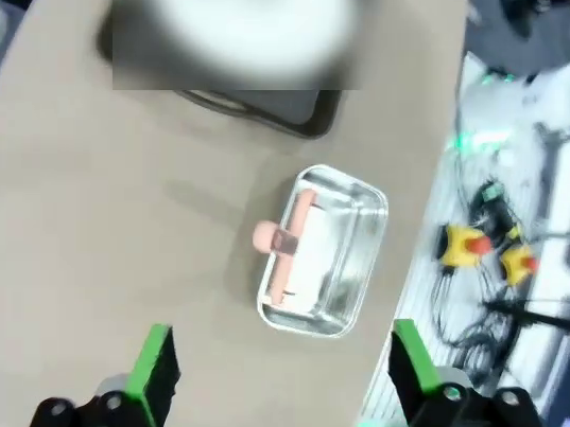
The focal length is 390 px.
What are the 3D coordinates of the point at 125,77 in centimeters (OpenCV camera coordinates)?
(-17.2, -14.9, 37.8)

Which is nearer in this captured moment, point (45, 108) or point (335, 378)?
point (45, 108)

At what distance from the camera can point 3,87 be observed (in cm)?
32.4

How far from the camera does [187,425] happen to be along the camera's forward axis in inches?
16.60

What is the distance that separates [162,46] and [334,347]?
43.4 centimetres

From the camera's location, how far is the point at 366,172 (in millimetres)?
504

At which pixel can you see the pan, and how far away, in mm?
(327,252), 485 mm

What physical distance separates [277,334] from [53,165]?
1.077ft

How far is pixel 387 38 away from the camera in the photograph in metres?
0.508

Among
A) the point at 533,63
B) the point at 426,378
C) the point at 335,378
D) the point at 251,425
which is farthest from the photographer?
the point at 533,63

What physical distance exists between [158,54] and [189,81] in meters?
0.047

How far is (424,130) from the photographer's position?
540 millimetres

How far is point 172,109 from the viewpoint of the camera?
40.1cm

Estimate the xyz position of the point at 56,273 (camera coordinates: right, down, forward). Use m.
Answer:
(-0.244, 0.063, 0.360)

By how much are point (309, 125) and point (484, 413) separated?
40.7 cm

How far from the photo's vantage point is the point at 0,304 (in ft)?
1.090

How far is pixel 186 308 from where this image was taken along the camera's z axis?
16.51 inches

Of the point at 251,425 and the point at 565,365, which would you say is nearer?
the point at 251,425
